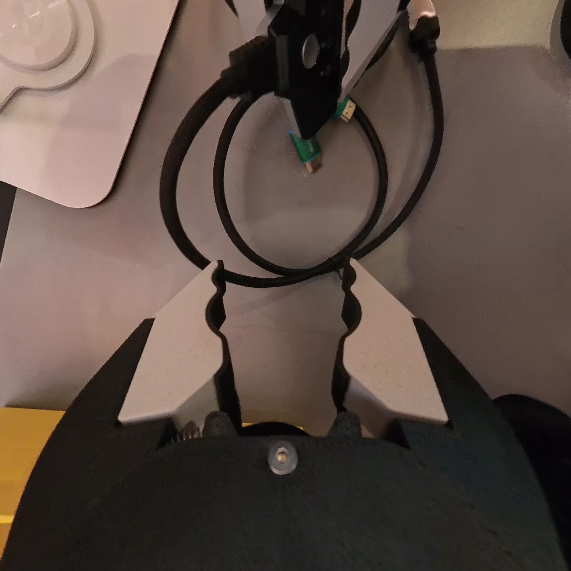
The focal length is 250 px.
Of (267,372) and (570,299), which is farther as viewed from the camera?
(570,299)

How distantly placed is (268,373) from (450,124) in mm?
283

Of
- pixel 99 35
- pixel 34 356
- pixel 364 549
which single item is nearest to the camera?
pixel 364 549

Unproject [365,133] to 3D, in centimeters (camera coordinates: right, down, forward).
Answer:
(7.1, -13.5, 21.9)

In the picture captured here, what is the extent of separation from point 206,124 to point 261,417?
0.266m

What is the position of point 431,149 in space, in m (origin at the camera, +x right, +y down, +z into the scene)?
(0.129, -0.120, 0.220)

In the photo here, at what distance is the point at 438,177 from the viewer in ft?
0.754

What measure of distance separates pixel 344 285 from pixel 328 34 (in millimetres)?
148

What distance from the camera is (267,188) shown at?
216 mm

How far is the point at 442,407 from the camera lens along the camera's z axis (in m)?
0.062

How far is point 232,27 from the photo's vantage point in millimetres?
200

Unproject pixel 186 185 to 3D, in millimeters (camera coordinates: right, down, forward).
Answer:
(-83, -84, 209)

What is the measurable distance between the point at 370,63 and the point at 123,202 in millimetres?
236

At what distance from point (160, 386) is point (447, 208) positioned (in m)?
0.269

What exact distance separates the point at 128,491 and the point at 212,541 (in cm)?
1.8

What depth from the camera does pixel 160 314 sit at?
91 mm

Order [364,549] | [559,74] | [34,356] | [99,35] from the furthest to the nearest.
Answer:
[559,74]
[34,356]
[99,35]
[364,549]

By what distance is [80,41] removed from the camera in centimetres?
18.3

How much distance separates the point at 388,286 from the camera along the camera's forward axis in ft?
0.773

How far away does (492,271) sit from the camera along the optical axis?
244 millimetres

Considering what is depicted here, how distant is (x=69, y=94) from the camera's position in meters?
0.190

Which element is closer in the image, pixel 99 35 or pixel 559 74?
pixel 99 35

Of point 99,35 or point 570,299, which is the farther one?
point 570,299
